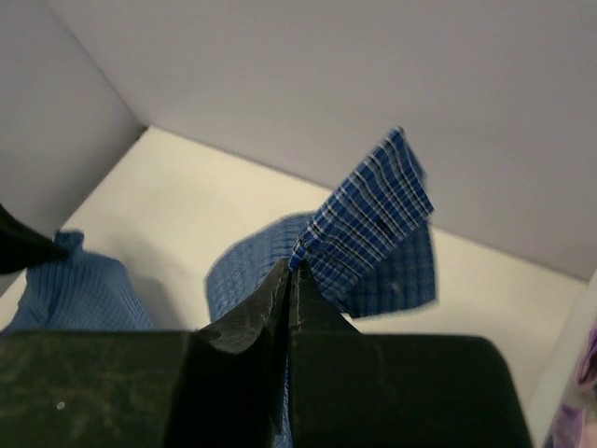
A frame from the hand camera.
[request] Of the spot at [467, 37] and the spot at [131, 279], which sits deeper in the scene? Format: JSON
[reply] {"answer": "spot at [131, 279]"}
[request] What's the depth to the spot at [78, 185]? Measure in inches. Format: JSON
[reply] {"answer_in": 28.6}
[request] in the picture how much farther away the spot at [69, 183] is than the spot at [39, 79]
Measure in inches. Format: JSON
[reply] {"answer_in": 3.9}
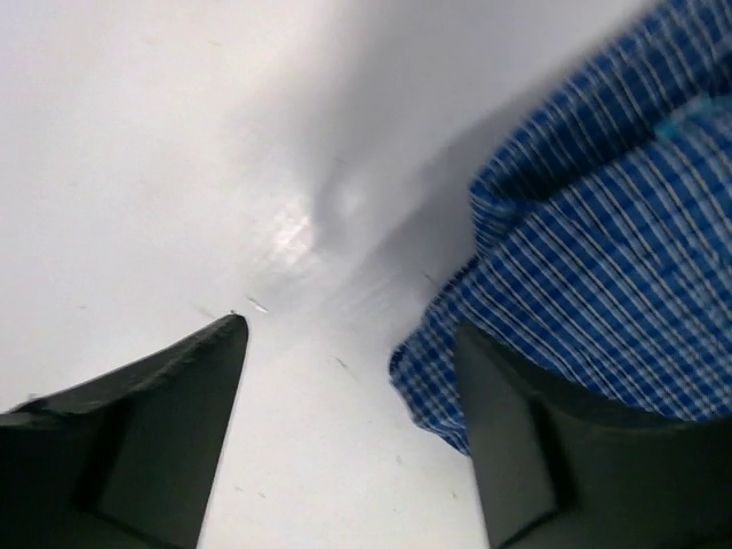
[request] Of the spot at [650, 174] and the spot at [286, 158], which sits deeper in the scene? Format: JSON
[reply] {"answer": "spot at [286, 158]"}
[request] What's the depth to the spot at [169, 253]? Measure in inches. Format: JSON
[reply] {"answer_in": 8.2}
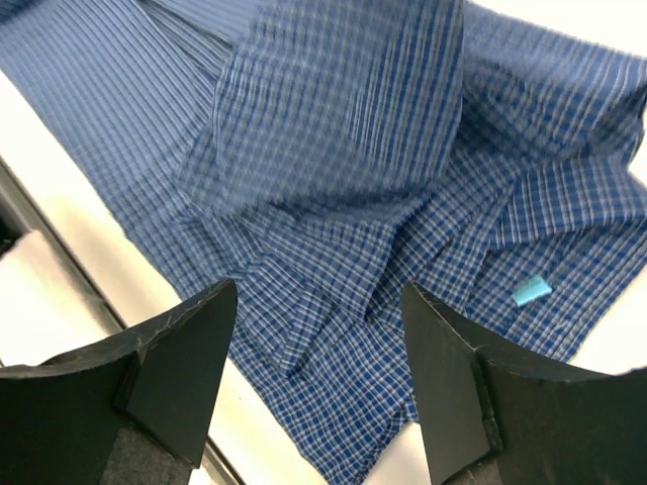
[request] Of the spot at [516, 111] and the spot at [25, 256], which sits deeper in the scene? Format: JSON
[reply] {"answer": "spot at [25, 256]"}
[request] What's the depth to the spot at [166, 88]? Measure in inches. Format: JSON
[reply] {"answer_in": 13.6}
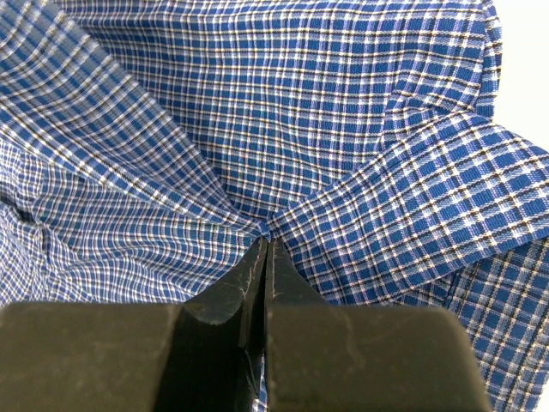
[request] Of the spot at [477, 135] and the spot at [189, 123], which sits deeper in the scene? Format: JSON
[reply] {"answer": "spot at [189, 123]"}
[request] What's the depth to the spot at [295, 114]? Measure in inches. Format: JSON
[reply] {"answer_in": 5.4}
